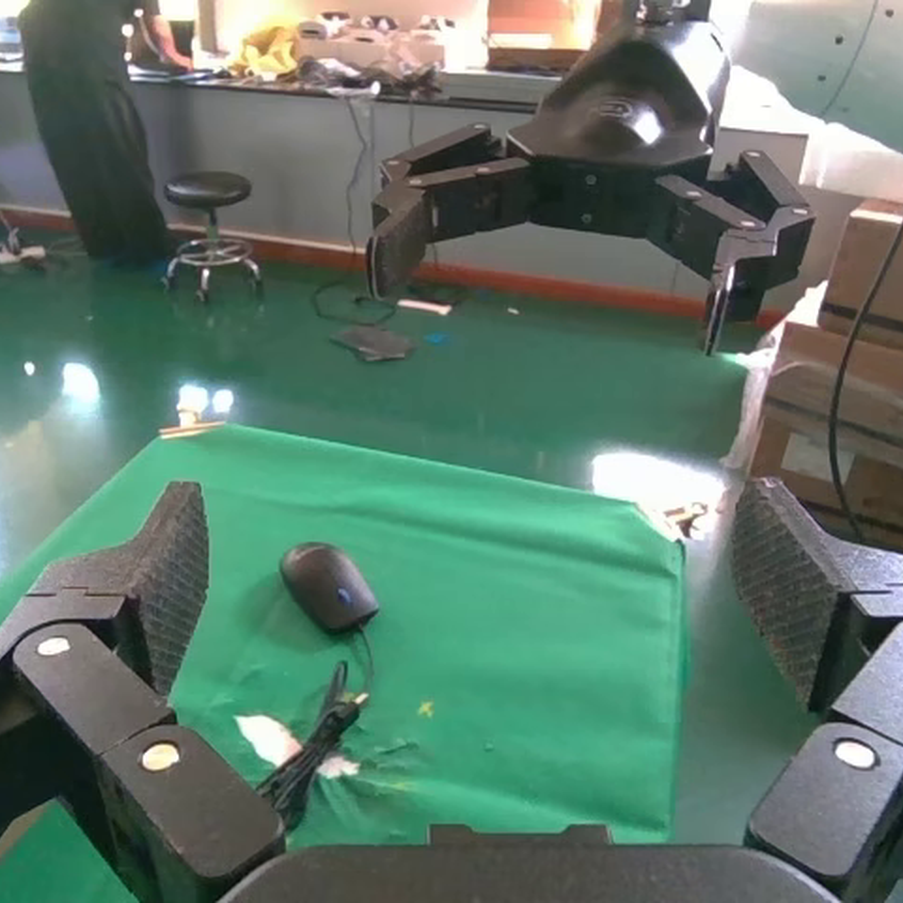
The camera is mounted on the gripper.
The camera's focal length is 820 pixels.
[request] How far should the jaws open to grab the mouse at (328, 584) in inches?
[reply] 2.3in
[request] Can you estimate how long the mouse at (328, 584) is in inches?
[reply] 3.7in
[request] If I'm looking through this camera, how far away is the mouse at (328, 584) in inches?
[reply] 27.4in
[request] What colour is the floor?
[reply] The floor is a shiny green.
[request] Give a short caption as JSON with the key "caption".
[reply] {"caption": "Robot grippers around a green cloth with a wired computer mouse on it"}
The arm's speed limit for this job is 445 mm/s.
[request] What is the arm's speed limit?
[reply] The arm's speed limit is 445 mm/s.
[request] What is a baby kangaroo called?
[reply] A joey
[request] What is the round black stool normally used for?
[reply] Sitting on
